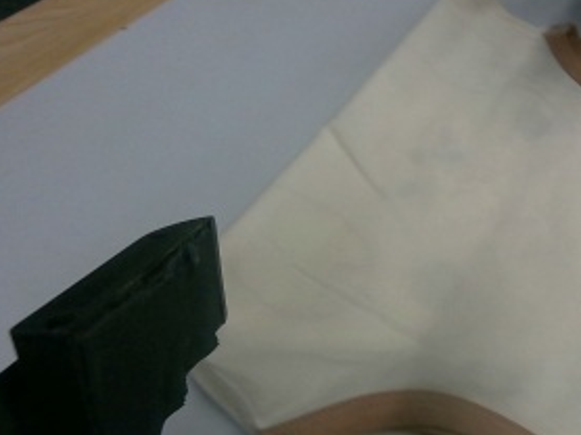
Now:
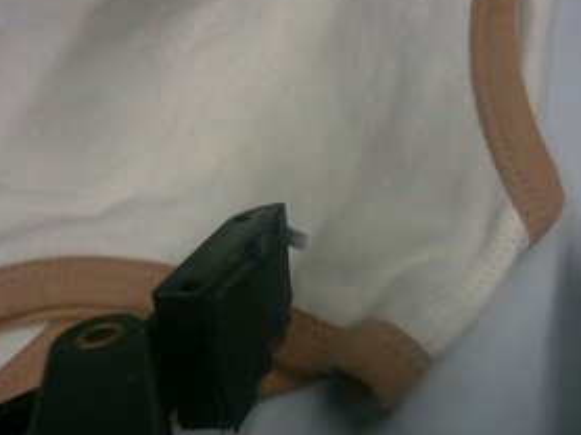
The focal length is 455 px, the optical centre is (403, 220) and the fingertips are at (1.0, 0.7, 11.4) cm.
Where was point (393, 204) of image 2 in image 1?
out of view
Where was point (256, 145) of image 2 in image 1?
[569, 351]
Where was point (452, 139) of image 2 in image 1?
out of view
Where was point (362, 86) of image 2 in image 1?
out of view
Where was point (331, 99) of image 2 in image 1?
out of view
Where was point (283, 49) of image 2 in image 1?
out of view
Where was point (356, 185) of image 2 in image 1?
out of view
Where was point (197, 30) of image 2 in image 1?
[522, 242]
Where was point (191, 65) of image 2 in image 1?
[519, 270]
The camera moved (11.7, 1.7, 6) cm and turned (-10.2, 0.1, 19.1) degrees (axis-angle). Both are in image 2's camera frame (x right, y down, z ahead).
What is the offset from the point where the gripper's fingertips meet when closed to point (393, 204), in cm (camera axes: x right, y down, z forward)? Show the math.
Same point in image 1: out of view, so can't triangulate
Depth ~ 11.6 cm
Right of the camera = (x - centre x) * depth / focal length = (393 - 403) * 11.6 / 455 = -0.3 cm
Down from the camera = (y - centre y) * depth / focal length = (204 - 220) * 11.6 / 455 = -0.4 cm
Offset = (right, down, depth) - fingertips = (-0.3, -0.4, 11.6) - (1.0, 0.7, 11.4) = (-1.3, -1.1, 0.2) cm
Between the fingers? maybe
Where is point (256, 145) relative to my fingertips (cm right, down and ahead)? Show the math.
Same point in image 1: (569, 351)
Lens distortion: small
Corrected for the turn = (569, 351) rotated by (10.2, -0.1, -19.1) degrees = (584, 209)
Parallax in x = 584 - 256 = 328 px
Pixels from centre = 584 - 403 = 181 px
Depth = (focal length * move right - pixels from centre * move ahead) / parallax = (455 * 11.7 - 181 * 6) / 328 = (5323.5 - 1086) / 328 = 4237.5 / 328 = 12.9 cm
Right of the camera = (x - centre x) * depth / focal length = (256 - 403) * 12.9 / 455 = -4.2 cm
Down from the camera = (y - centre y) * depth / focal length = (145 - 220) * 12.9 / 455 = -2.1 cm
Offset = (right, down, depth) - fingertips = (-4.2, -2.1, 12.9) - (1.0, 0.7, 11.4) = (-5.2, -2.8, 1.5) cm
Between the fingers? no
